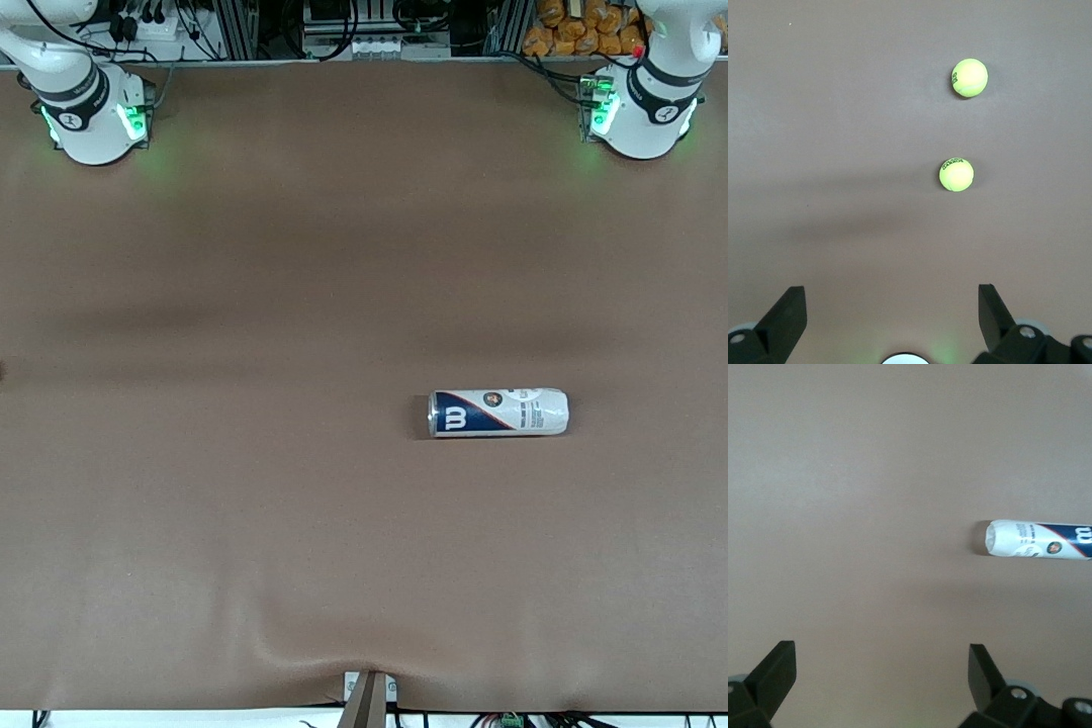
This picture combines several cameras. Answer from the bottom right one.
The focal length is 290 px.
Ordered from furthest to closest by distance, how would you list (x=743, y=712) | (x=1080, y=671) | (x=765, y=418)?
(x=1080, y=671)
(x=765, y=418)
(x=743, y=712)

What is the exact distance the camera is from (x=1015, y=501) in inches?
25.26

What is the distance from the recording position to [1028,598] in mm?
670

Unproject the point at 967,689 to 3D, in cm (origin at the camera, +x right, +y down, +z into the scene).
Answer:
(13.6, 33.5, 68.6)

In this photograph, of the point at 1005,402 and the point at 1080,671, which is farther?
the point at 1080,671

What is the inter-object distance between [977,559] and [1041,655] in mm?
279

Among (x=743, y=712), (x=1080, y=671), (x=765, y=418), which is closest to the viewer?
(x=743, y=712)

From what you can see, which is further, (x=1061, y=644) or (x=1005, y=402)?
(x=1061, y=644)

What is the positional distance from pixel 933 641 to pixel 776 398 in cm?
61.2

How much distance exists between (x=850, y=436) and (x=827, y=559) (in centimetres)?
26.1

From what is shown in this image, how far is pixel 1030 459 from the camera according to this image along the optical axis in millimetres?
634

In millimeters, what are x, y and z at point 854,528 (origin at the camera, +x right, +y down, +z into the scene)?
(-117, -38, 622)

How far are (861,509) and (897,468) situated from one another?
114 mm

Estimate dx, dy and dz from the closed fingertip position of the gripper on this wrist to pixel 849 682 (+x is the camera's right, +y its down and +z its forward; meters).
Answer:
(-0.123, 0.250, 0.500)

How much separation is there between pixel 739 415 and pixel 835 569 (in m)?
0.364

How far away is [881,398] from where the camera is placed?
23.47 inches

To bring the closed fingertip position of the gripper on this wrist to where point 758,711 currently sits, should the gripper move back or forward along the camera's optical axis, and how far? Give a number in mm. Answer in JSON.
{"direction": "back", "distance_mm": 78}

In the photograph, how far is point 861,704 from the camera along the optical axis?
2.203 feet

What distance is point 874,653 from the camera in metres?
0.659

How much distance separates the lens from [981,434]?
619mm

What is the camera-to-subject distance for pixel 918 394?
0.601m

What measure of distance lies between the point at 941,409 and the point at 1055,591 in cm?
47.3

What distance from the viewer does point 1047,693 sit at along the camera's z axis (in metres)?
0.701

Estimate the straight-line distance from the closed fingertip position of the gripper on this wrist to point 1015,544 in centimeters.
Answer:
47.5

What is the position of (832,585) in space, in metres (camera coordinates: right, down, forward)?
(-0.169, 0.085, 0.633)

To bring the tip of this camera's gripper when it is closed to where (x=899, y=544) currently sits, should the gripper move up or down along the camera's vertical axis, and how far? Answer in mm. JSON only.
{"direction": "up", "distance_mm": 66}
